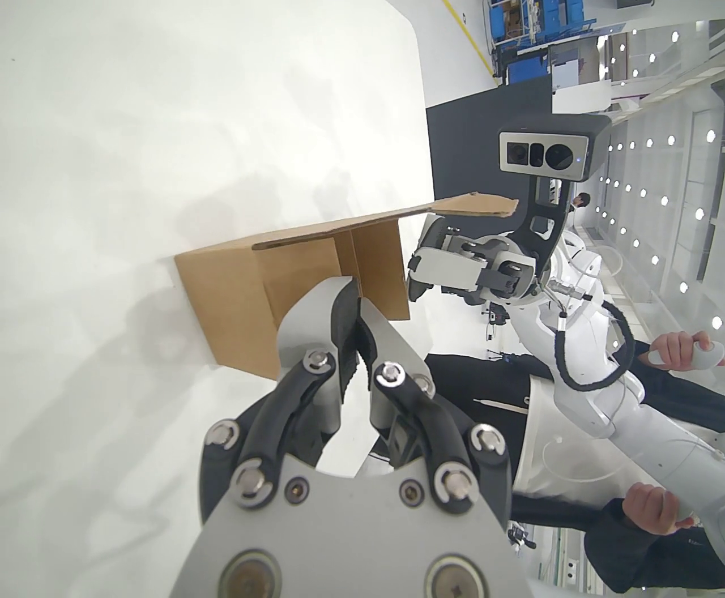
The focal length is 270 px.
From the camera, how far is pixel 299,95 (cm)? 24 cm
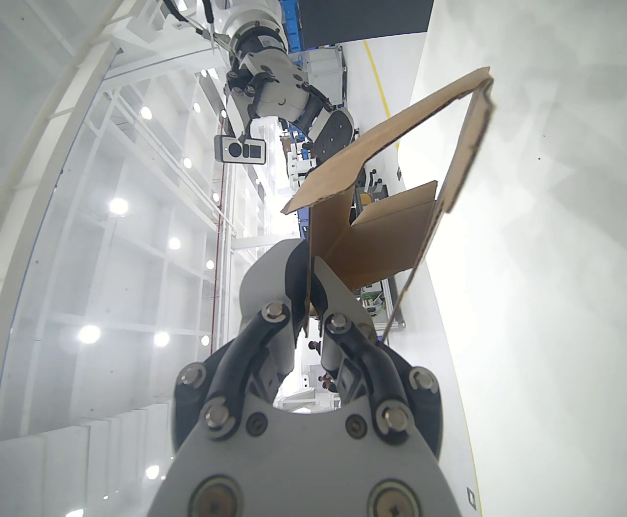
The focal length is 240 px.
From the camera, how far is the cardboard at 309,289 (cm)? 12 cm
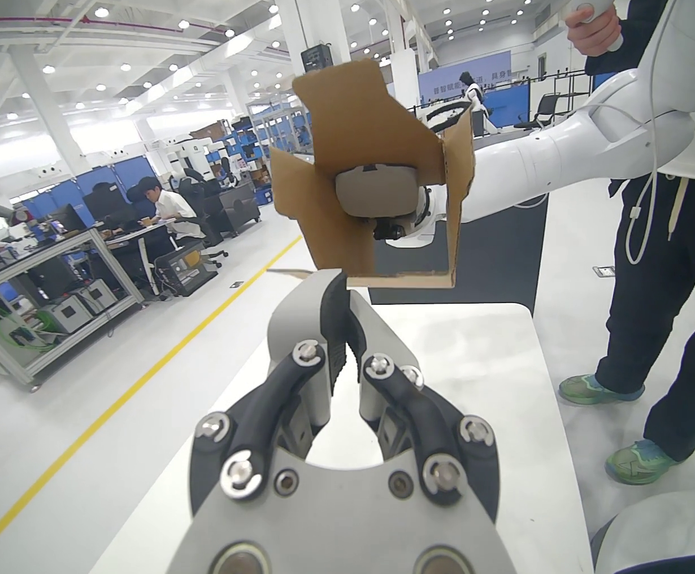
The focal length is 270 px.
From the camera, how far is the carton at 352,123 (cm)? 13 cm
